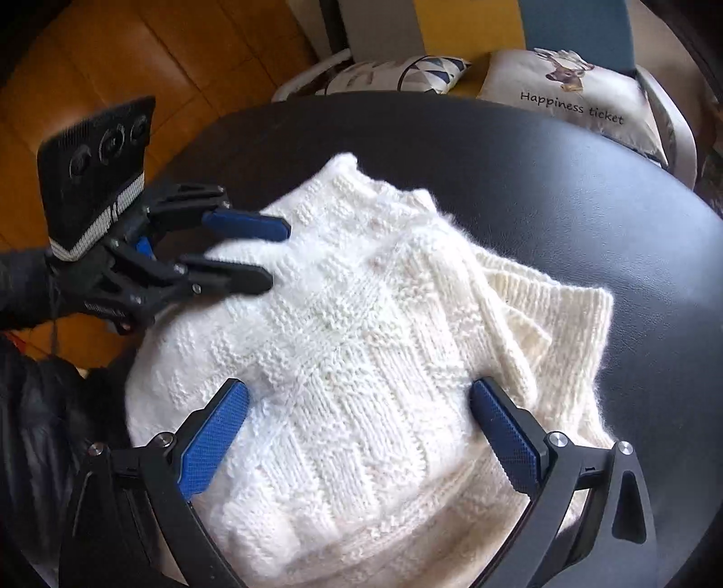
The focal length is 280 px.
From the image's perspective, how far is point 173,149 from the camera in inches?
38.13

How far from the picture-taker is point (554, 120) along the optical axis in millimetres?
251

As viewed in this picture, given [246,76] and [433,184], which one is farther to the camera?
[246,76]

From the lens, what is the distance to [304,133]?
0.454 meters

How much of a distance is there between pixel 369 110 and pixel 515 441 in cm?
51.5

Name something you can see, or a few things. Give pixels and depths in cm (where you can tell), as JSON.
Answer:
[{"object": "sweater", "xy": [565, 317]}, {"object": "table", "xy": [565, 189], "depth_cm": 20.4}]

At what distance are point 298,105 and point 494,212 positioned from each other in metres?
0.620

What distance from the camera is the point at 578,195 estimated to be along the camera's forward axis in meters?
0.195

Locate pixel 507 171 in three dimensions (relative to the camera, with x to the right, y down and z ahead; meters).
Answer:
(0.155, -0.139, 0.239)

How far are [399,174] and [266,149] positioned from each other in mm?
340

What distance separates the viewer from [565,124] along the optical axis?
0.793 ft

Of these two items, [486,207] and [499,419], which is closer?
[499,419]

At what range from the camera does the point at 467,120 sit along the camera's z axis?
1.003 feet

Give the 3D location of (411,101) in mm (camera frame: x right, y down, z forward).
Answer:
(90, -348, 381)

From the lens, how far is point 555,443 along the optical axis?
63 mm

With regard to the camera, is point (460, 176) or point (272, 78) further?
point (272, 78)

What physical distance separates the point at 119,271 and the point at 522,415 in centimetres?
19.3

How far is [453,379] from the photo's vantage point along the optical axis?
0.377 feet
